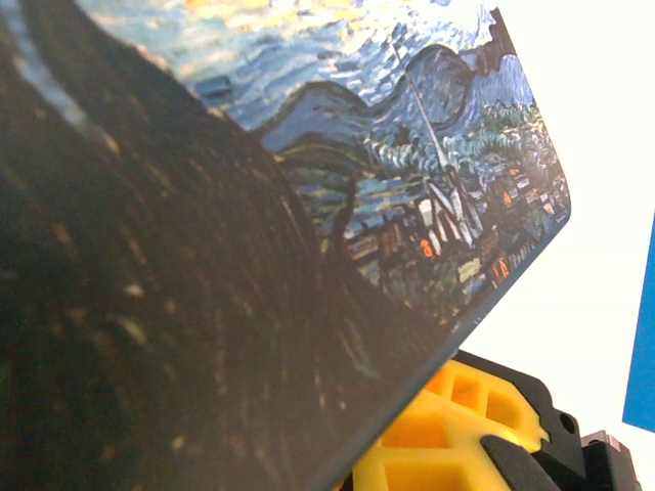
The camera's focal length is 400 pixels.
Input: Say whether point (x=579, y=143) sits closer to the lens than point (x=531, y=61) does.
Output: No
Input: Say whether point (x=593, y=458) sits closer to the lens than point (x=583, y=376) does.
Output: Yes
Input: So how far away from us is point (x=620, y=16) in this picture, in metres?
Output: 0.561
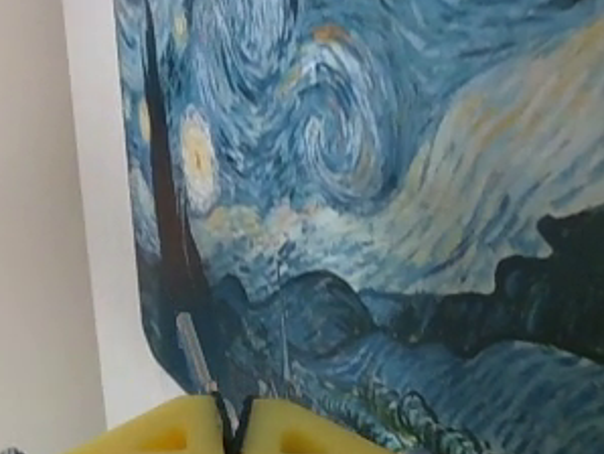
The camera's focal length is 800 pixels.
Input: Say whether point (x=155, y=25) sits closer to the lens than point (x=459, y=37) does.
Output: No
Input: Say whether point (x=420, y=428) sits closer to the lens than point (x=221, y=345) does.
Output: Yes
Input: So how far away from us is point (x=148, y=120) in this picture, in metres?
Output: 0.202
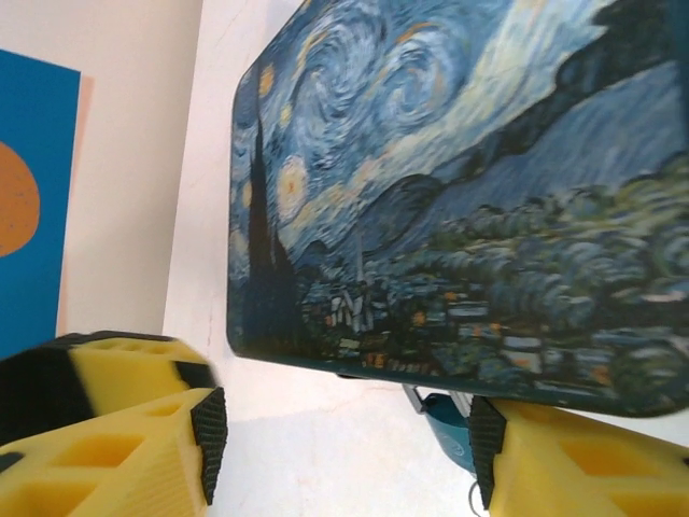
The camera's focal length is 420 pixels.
Input: Say whether point (x=187, y=366) sits closer to the lens than point (x=460, y=49) does.
Output: No
Input: Say whether point (x=157, y=142) sits closer to the lens than point (x=505, y=365) does.
Output: No
Input: So how far away from us is point (x=146, y=346) in this picture, in metres?
Output: 0.179
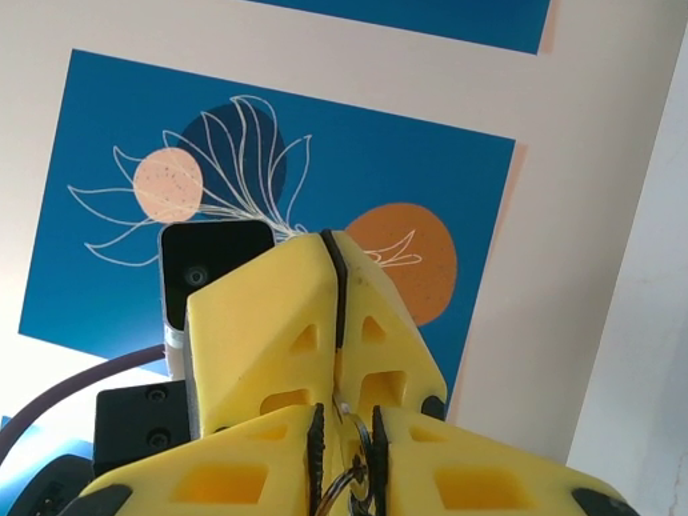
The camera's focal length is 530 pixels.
Input: Say whether point (x=646, y=328) sits closer to the lens than point (x=363, y=390) does.
Output: No
Input: Say whether point (x=359, y=308) sits closer to the lens than point (x=391, y=212) does.
Output: Yes
Input: So how far away from us is point (x=650, y=151) in this picture, in metres?
Output: 0.629
